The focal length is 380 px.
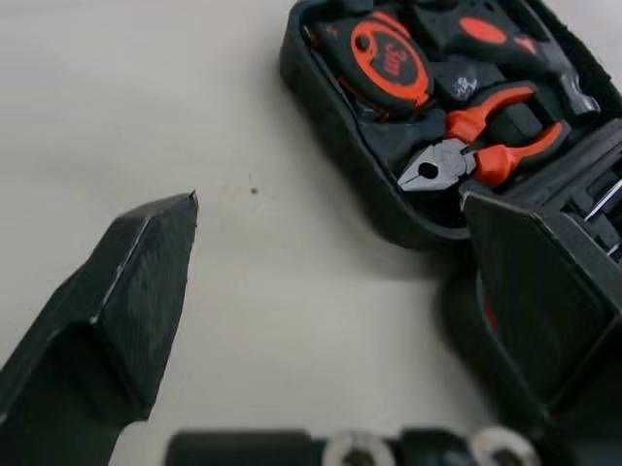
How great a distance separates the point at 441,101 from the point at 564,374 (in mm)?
186

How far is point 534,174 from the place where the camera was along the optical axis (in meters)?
0.211

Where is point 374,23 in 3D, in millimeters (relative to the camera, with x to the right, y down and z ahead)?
(35, -116, 212)

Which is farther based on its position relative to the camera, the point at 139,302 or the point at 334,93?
the point at 334,93

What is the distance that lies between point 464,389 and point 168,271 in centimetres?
12.7

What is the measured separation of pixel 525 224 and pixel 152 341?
0.237 ft

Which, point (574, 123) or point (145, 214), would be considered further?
point (574, 123)

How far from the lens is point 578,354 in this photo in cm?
6.0

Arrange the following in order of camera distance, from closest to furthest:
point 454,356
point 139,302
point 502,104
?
point 139,302 < point 454,356 < point 502,104

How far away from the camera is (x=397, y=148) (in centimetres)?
18.2

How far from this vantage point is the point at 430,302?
16.5 cm

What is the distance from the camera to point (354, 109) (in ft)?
0.616

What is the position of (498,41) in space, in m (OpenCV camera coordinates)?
(0.118, -0.121, 0.242)

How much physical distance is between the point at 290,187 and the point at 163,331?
0.354ft

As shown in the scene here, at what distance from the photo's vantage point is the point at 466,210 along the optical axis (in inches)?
3.88

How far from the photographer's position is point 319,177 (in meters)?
0.181

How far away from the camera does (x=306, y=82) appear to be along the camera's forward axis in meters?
0.195

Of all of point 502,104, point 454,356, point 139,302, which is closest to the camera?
point 139,302

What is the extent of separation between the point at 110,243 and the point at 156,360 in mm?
24

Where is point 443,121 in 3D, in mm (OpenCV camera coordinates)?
(71, -59, 207)

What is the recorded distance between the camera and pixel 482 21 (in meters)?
0.246

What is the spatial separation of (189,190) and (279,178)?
0.040 metres

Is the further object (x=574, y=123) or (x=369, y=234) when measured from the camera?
(x=574, y=123)
